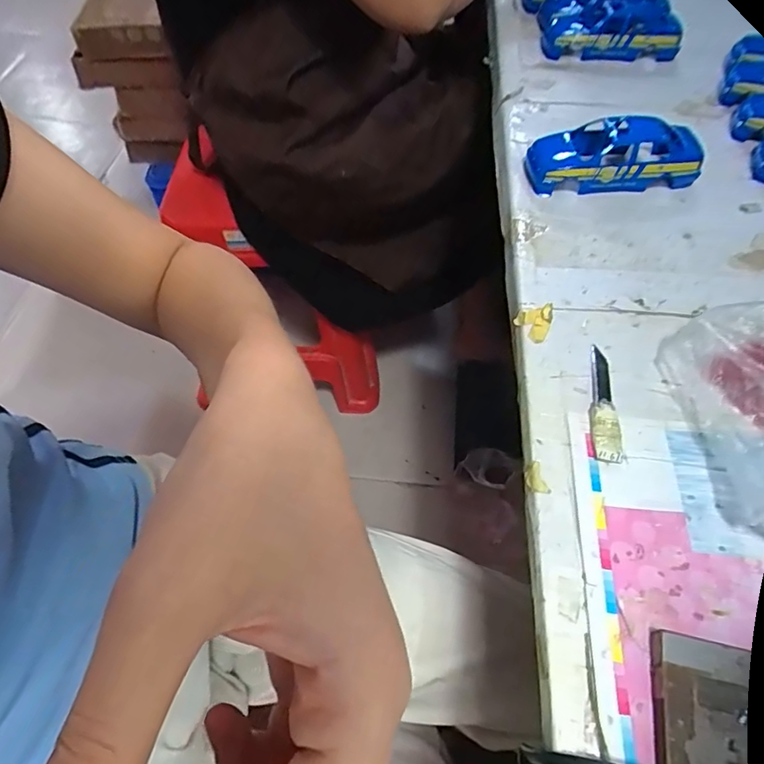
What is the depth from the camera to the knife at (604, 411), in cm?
30.6
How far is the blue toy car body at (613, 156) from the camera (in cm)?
42.1
